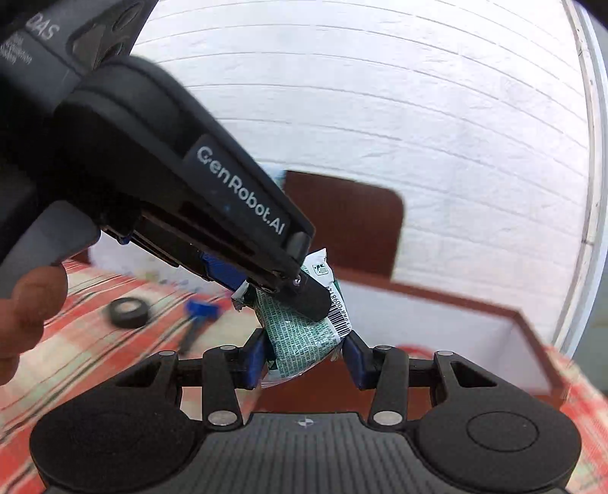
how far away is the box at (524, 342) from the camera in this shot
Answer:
About 0.244m
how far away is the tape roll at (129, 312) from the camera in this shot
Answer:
About 0.336m
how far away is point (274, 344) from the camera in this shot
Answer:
About 0.125m
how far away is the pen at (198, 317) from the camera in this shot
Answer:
About 0.372m
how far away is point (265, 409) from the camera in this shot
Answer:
About 0.245m
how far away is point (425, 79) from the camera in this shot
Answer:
About 0.396m
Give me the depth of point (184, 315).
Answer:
About 0.391m
